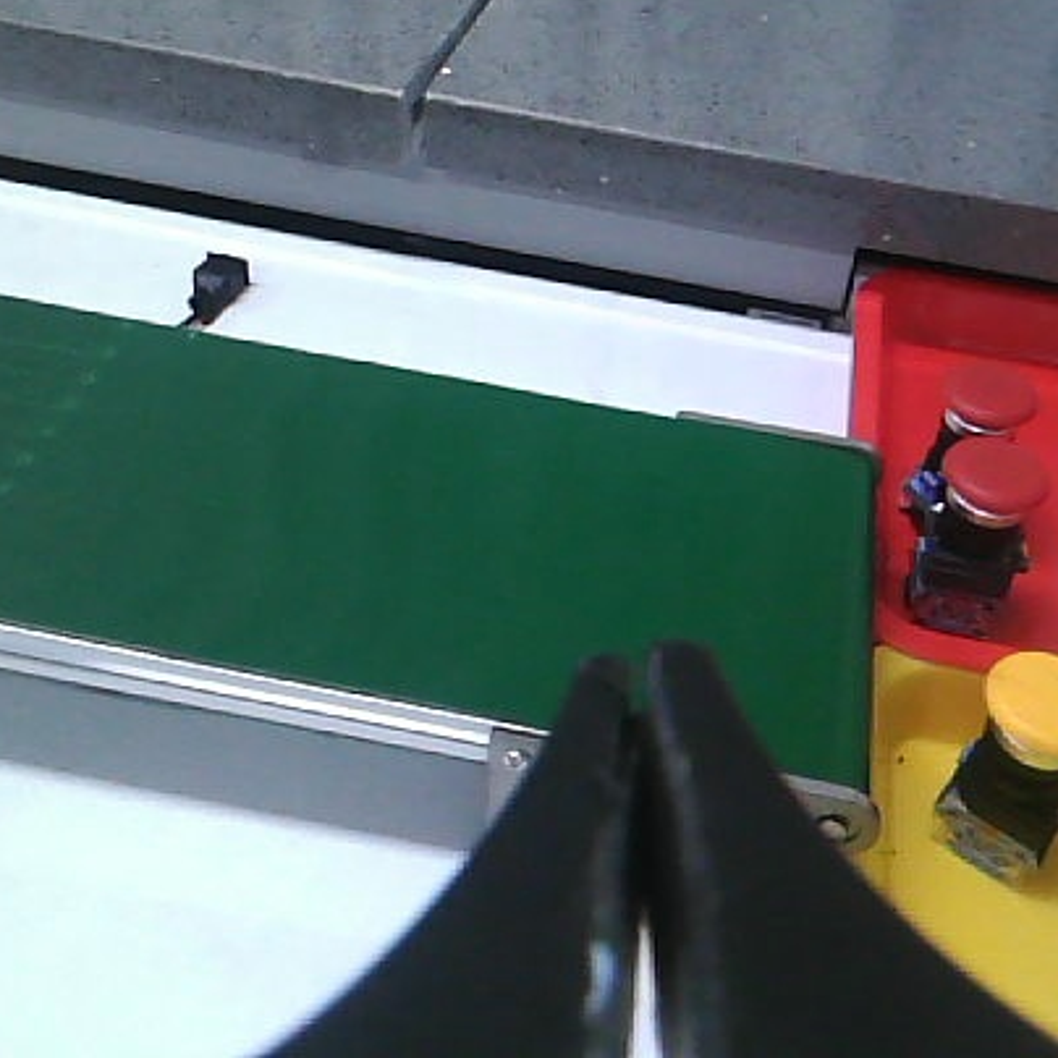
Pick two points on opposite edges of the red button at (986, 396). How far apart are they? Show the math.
Real size ≈ 3.7 cm
Opposite edges: (942, 390), (1038, 403)
Apparent size = sqrt((1038 - 942)^2 + (403 - 390)^2) = 97 px
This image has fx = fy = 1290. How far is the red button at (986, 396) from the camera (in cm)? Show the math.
Depth = focal length * real size / apparent size = 1290 * 3.7 / 97 = 49.2 cm
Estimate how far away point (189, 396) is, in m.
0.47
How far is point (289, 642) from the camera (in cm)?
38.7
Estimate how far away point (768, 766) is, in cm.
9.0
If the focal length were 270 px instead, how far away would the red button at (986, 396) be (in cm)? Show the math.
Depth = focal length * real size / apparent size = 270 * 3.7 / 97 = 10.3 cm
